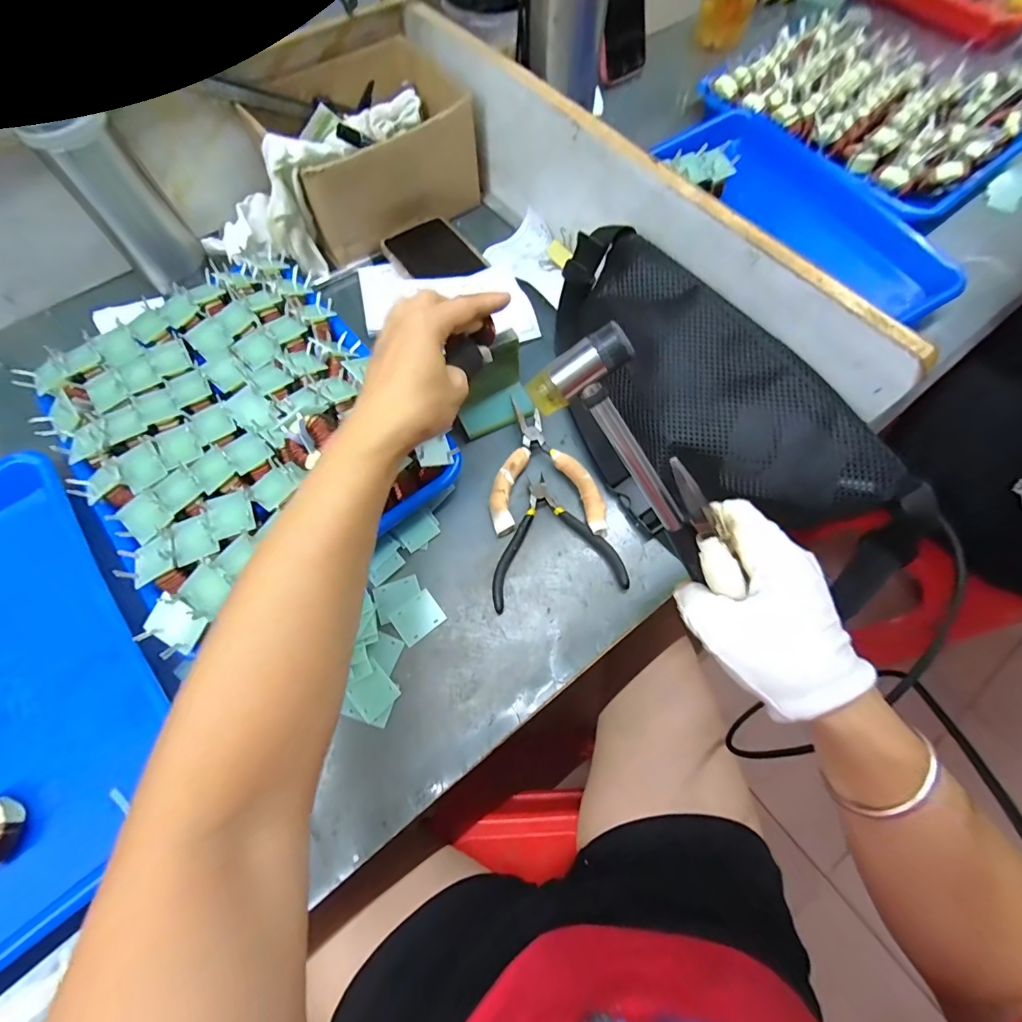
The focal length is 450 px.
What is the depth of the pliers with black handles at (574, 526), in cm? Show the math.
Endpoints: (541, 475), (497, 614)
True span ~ 11.6 cm
Apparent span = sqrt((541 - 497)**2 + (614 - 475)**2) = 146 px
Distance from the camera = focal length * true span / apparent span = 450 * 11.6 / 146 = 35.8 cm
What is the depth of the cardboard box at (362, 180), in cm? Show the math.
Endpoints: (304, 67), (371, 256)
True span ~ 21.1 cm
Apparent span = sqrt((371 - 304)**2 + (256 - 67)**2) = 201 px
Distance from the camera = focal length * true span / apparent span = 450 * 21.1 / 201 = 47.2 cm
